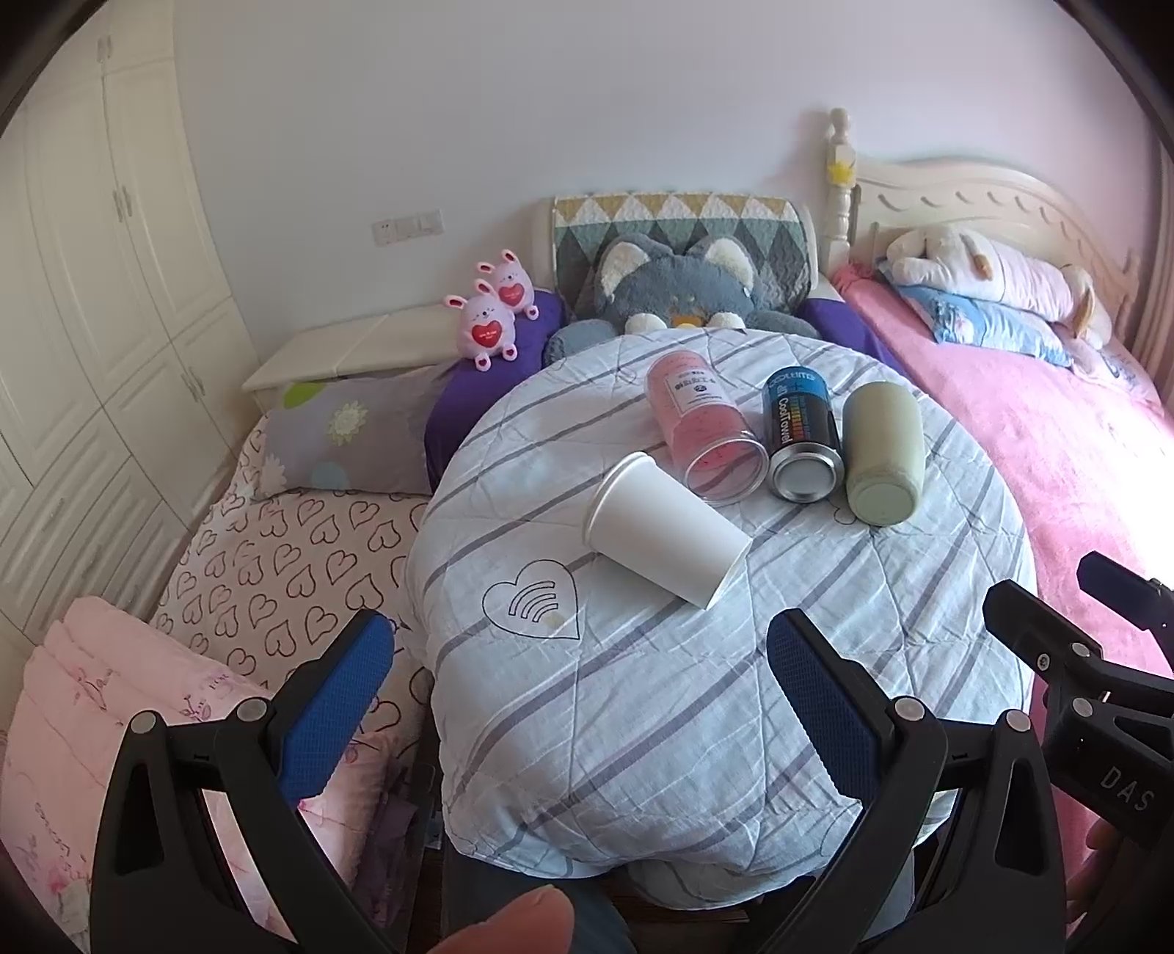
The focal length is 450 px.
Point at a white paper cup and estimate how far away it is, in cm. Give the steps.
Pixel: (646, 521)
Endpoints: (597, 490), (738, 566)
Apparent span = sqrt((738 - 597)**2 + (566 - 490)**2) = 160 px
Actual span ~ 9.4 cm
Distance = focal length * actual span / apparent span = 450 * 9.4 / 160 = 26.4 cm
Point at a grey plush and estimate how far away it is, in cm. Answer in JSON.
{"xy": [670, 286], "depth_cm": 92.5}
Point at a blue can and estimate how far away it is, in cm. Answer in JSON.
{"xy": [805, 472], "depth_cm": 30.4}
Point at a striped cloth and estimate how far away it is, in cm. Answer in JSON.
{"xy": [613, 723], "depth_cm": 22.6}
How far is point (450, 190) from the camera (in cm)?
112.7
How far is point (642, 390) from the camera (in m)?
0.45
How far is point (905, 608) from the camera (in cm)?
24.2
